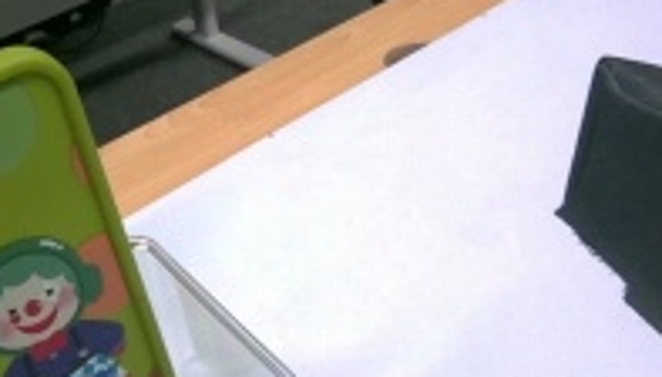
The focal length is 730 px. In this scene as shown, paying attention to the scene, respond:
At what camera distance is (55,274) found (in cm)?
22.4

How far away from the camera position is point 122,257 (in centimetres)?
23.9

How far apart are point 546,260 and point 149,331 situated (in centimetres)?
18.0

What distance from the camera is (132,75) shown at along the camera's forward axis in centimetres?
183.9

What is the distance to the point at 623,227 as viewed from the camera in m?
0.09

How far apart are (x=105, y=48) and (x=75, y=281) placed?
1887mm

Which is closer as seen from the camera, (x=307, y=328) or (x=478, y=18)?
(x=307, y=328)

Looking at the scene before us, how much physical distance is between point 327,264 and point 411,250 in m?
0.04

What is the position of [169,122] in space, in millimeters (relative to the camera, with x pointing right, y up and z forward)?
(-110, 44, 487)

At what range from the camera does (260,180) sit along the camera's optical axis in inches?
15.75

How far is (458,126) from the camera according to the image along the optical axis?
431 mm

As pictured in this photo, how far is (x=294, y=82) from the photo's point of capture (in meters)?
0.52

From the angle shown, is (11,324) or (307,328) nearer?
(11,324)

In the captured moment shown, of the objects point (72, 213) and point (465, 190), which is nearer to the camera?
point (72, 213)

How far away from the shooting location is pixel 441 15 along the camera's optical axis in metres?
0.58

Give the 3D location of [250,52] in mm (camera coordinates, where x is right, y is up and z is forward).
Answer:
(-208, 348, 1841)

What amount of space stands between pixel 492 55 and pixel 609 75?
0.41m

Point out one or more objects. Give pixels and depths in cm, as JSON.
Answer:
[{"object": "phone case", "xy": [31, 284], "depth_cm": 22.0}]
